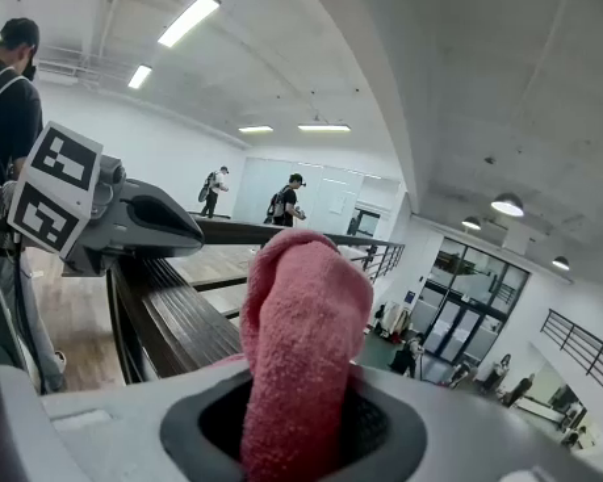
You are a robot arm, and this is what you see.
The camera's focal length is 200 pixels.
Which of the spot at (202, 117) or the spot at (325, 255) is the shorter distance from the camera? Use a full sentence.

Checking the spot at (202, 117) against the spot at (325, 255), the one with less depth is the spot at (325, 255).

Which of the spot at (390, 113) or the spot at (318, 344) is the shorter distance from the camera? Use a full sentence.

Checking the spot at (390, 113) against the spot at (318, 344), the one with less depth is the spot at (318, 344).

Which of the spot at (427, 311) or the spot at (159, 246) is the shorter distance from the camera? Use a full sentence.

Checking the spot at (427, 311) against the spot at (159, 246), the one with less depth is the spot at (159, 246).

Quick check: how far is the spot at (202, 117) from the spot at (390, 113), in millimeters? Use a full sentence.

Measured point to point, the spot at (202, 117) and the spot at (390, 113) are 5381 mm apart.

